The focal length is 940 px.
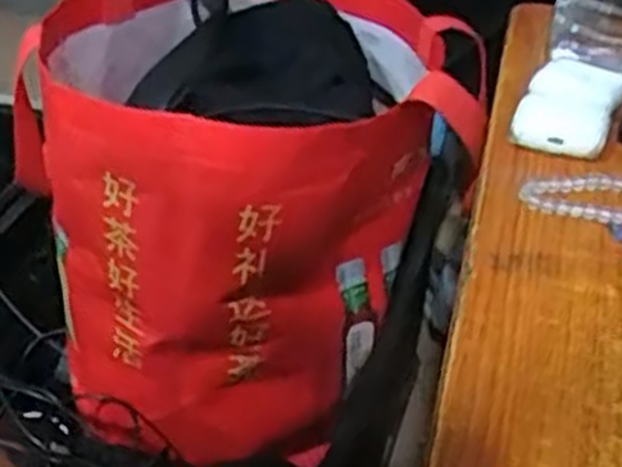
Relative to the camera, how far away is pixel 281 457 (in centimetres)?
72.0

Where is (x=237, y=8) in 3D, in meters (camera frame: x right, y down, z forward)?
(-0.064, -0.196, 0.827)

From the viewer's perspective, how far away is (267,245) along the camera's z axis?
0.61m

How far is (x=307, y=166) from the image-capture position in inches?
23.09

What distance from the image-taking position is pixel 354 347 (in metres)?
0.72

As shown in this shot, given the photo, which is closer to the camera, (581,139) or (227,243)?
(581,139)

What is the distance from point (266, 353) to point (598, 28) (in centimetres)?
31.1

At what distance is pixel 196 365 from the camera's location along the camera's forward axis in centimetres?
65.6

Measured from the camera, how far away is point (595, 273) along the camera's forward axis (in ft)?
1.44

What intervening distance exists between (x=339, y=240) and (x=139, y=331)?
15.7cm

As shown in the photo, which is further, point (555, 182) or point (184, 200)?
point (184, 200)

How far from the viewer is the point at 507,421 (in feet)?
1.19

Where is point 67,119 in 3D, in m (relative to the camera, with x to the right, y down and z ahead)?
(-0.158, -0.074, 0.605)

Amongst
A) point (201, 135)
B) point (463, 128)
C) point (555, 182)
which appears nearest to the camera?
point (555, 182)

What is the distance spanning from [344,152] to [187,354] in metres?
0.18

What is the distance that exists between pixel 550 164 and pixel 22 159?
1.368 feet

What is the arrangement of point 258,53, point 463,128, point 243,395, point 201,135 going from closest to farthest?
point 201,135
point 463,128
point 243,395
point 258,53

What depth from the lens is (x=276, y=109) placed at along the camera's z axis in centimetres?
64.1

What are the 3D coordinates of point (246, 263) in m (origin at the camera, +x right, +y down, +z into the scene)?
(-0.042, 0.020, 0.613)

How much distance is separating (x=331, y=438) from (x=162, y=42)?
37.4 centimetres

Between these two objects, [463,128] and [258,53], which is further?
[258,53]

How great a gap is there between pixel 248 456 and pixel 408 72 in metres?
0.32

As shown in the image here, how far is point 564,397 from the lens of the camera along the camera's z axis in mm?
374
